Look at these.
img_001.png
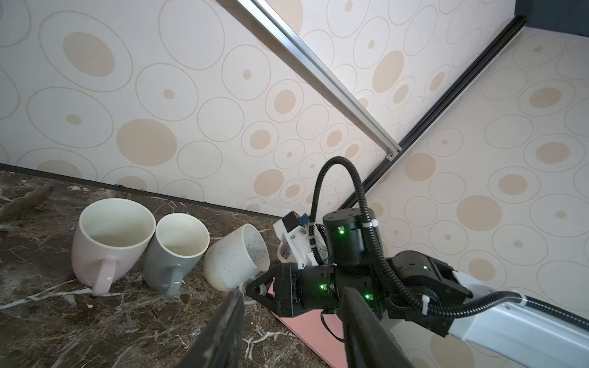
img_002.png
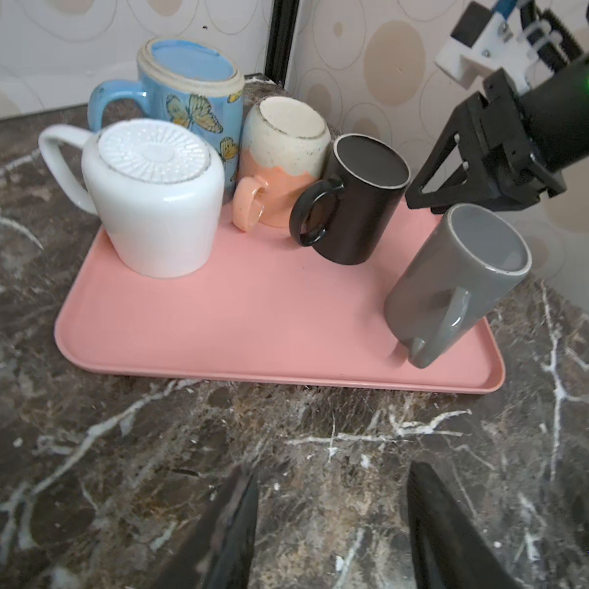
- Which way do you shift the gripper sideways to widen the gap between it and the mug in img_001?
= right
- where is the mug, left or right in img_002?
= right
